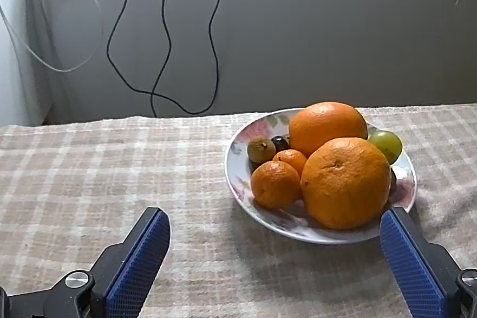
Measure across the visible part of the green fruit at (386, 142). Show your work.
Actual size ~ 3.1 cm
Opposite edges: (376, 130), (399, 156)
Apparent size = sqrt((399 - 376)**2 + (156 - 130)**2) = 35 px
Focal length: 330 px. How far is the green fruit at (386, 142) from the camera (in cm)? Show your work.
Distance from the camera = focal length * actual size / apparent size = 330 * 3.1 / 35 = 29.2 cm
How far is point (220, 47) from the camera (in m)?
0.65
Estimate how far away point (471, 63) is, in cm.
80.6
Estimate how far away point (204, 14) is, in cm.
59.0
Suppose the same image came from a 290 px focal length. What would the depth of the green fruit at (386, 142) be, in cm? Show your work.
Distance from the camera = focal length * actual size / apparent size = 290 * 3.1 / 35 = 25.7 cm
